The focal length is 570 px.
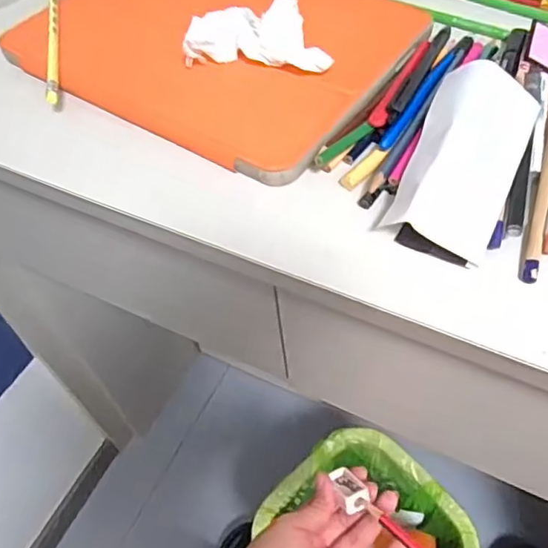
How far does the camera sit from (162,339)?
3.439ft

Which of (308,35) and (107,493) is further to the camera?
(107,493)

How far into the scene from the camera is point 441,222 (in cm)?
29.5

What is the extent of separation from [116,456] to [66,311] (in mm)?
372

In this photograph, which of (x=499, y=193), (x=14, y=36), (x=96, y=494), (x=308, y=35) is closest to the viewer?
(x=499, y=193)

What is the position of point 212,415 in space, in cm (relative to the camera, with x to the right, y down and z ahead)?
(-11.3, 26.1, 106.4)

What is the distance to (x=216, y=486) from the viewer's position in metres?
1.018

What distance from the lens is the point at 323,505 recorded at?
0.409 m

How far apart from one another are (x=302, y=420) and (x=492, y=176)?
784 mm

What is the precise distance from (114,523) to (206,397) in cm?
25.6

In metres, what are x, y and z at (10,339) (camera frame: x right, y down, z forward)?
(-0.327, 0.081, 0.720)

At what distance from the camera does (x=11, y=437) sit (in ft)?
2.597

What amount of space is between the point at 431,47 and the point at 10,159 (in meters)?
0.329

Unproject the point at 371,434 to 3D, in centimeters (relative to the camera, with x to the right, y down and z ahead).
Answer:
(12.7, 20.8, 74.4)

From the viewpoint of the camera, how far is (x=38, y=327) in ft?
2.477

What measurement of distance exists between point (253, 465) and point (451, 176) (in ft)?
2.715

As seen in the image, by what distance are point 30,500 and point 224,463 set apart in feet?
1.040

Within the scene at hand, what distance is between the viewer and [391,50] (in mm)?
404

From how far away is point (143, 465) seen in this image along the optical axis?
1.036m

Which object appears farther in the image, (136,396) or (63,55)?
(136,396)

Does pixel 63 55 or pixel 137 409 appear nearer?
pixel 63 55

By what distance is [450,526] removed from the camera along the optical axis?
27.27 inches

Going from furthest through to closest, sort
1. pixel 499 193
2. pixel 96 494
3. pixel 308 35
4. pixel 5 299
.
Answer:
pixel 96 494
pixel 5 299
pixel 308 35
pixel 499 193
